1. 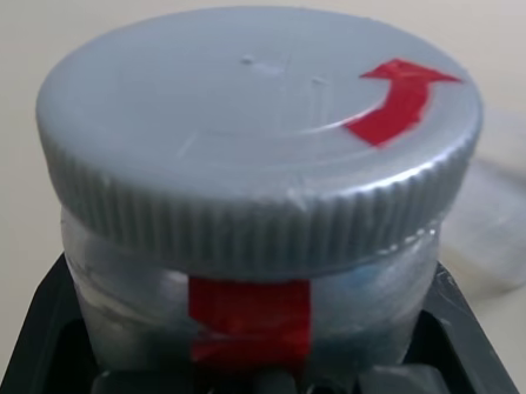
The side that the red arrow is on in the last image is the right.
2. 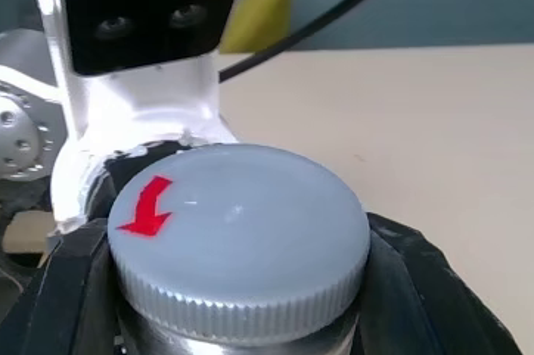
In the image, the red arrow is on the left.
